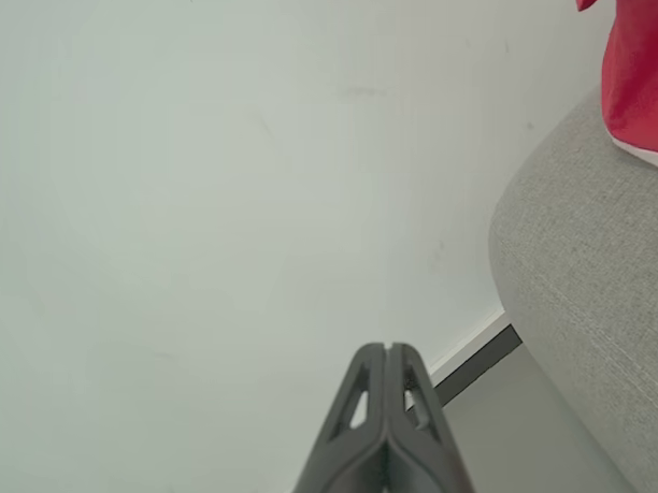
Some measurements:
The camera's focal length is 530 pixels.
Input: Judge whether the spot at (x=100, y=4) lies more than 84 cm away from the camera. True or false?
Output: false
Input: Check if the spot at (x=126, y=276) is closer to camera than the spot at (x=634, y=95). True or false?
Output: false
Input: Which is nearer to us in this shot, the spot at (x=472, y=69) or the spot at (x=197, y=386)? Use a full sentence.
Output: In this photo, of the spot at (x=472, y=69) and the spot at (x=197, y=386), the one closer to the camera is the spot at (x=472, y=69).
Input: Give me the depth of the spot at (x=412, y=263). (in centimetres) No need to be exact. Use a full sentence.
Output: Measured from the camera, the spot at (x=412, y=263) is 71 cm away.
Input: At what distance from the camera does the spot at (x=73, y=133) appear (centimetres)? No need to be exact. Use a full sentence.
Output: From where the picture was taken, the spot at (x=73, y=133) is about 64 cm away.
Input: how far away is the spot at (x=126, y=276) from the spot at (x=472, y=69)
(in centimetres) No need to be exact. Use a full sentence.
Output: The segment joining the spot at (x=472, y=69) and the spot at (x=126, y=276) has a length of 50 cm.
